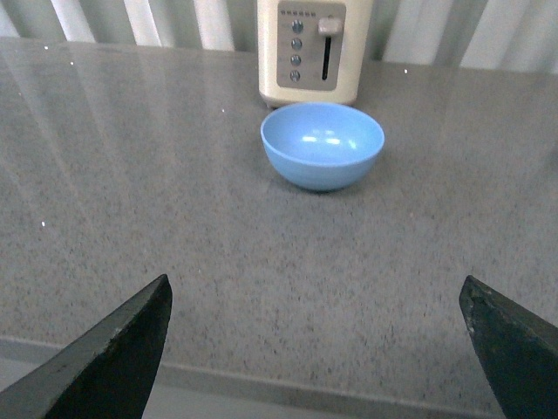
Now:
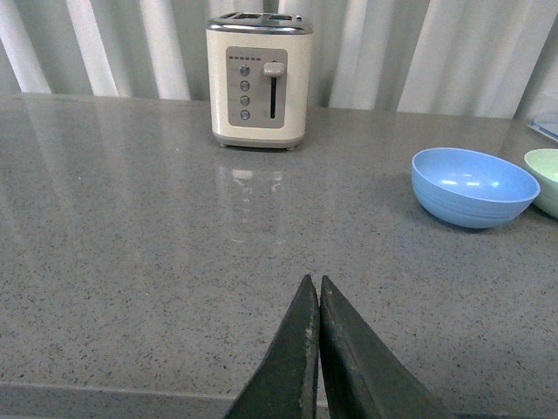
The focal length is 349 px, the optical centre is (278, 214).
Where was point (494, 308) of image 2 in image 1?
[556, 310]
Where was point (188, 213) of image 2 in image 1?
[236, 184]
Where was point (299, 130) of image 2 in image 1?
[352, 93]
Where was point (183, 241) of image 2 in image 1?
[232, 215]
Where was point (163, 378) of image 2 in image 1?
[217, 358]
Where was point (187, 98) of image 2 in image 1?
[231, 48]
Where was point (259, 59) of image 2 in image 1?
[314, 14]
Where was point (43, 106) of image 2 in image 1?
[89, 57]
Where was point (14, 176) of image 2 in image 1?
[68, 137]
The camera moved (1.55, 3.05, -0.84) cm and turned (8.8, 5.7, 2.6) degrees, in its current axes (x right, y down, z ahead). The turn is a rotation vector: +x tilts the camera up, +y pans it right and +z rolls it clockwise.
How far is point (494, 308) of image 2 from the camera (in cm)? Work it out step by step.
Same point in image 1: (556, 310)
Lens distortion: small
Without the rotation = (556, 310) rotated by (-8.8, -5.7, -2.6) degrees = (520, 349)
Shift in y = 349 - 308 = 41 px
Pixels from centre = 349 - 214 = 135 px
Depth = (focal length * move down - pixels from centre * move ahead) / shift = (349 * 3.05 - 135 * (-0.84)) / 41 = (1064.45 - (-113.4)) / 41 = 1177.85 / 41 = 28.7 cm
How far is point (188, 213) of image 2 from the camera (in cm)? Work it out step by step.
Same point in image 1: (236, 184)
Lens distortion: small
Without the rotation = (236, 184) rotated by (-8.8, -5.7, -2.6) degrees = (200, 240)
Shift in y = 240 - 213 = 27 px
Pixels from centre = 240 - 214 = 26 px
Depth = (focal length * move down - pixels from centre * move ahead) / shift = (349 * 3.05 - 26 * (-0.84)) / 27 = (1064.45 - (-21.84)) / 27 = 1086.29 / 27 = 40.2 cm
